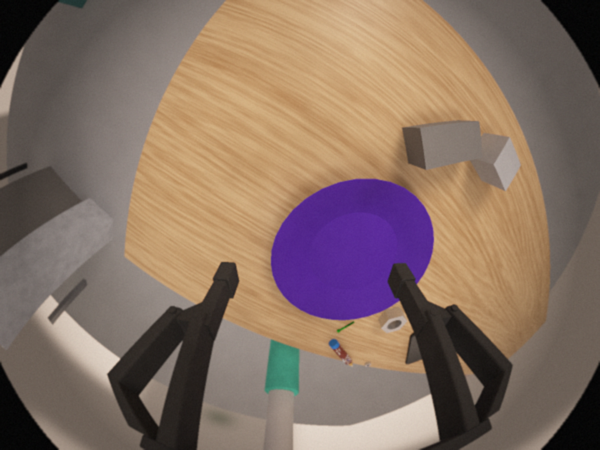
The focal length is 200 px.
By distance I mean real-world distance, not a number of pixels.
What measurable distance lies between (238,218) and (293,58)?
17.5 centimetres

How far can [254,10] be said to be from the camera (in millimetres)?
119

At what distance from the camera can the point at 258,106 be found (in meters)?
0.167

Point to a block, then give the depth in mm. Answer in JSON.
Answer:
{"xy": [442, 143], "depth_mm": 144}

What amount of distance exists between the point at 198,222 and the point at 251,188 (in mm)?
79

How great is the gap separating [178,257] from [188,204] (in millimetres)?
83

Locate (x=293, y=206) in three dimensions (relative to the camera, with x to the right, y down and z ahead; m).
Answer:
(-0.006, -0.019, 0.211)

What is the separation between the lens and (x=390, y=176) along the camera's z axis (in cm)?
19.5

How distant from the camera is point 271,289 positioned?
0.854ft

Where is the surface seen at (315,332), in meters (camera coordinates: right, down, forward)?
(0.025, 0.174, 0.302)

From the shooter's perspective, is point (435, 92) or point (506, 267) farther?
point (506, 267)

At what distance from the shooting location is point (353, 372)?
1656 mm

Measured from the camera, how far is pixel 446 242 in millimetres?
228

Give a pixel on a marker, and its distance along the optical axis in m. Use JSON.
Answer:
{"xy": [340, 352], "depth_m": 0.306}

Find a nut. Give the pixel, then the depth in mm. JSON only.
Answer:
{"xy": [391, 317], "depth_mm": 264}

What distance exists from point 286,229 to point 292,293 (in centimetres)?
8.7

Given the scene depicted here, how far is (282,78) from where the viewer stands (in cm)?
15.6

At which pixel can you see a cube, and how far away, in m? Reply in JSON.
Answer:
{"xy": [497, 161], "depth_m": 0.136}

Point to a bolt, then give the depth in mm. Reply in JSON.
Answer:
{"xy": [345, 327], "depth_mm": 290}

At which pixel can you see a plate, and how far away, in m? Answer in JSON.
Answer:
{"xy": [350, 247], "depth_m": 0.227}

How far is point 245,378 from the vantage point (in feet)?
5.804

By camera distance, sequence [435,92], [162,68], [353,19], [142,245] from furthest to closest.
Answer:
[162,68], [142,245], [435,92], [353,19]

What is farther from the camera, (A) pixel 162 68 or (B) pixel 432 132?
(A) pixel 162 68
